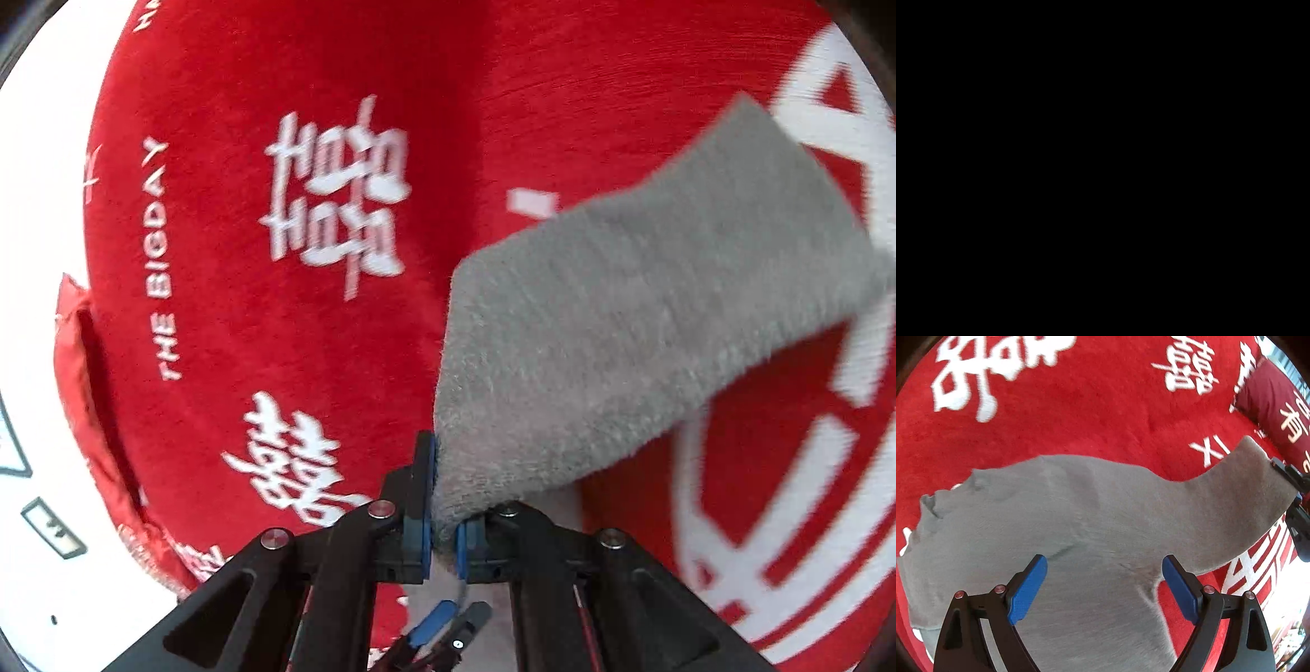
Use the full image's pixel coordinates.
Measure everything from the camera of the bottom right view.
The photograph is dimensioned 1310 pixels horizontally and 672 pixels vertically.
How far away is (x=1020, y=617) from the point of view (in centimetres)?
6.2

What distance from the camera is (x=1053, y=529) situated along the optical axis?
146 mm

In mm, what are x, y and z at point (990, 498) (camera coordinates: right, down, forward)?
(-135, -15, 154)

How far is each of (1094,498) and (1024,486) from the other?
8.2 cm

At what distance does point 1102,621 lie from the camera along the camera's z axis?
0.12 metres

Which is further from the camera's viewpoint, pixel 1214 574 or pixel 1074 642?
pixel 1214 574

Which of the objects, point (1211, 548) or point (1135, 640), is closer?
point (1135, 640)

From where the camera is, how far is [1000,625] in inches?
1.67

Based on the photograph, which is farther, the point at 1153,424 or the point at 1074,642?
the point at 1153,424

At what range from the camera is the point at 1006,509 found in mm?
151

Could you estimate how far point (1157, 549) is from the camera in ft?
0.48

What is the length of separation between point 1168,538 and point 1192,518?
0.138ft

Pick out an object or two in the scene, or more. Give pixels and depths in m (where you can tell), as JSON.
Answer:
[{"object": "dark red pillow", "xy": [1271, 401]}, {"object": "grey fuzzy sweater", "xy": [1092, 522], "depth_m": 0.152}, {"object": "red blanket", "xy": [1077, 413]}]

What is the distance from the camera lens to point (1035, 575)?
0.294ft

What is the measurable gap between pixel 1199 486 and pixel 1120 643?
0.657 feet

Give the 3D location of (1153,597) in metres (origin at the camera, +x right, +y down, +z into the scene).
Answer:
(0.044, 0.078, 0.125)

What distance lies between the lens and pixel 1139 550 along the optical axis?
0.15 m

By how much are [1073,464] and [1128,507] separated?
3.09 inches
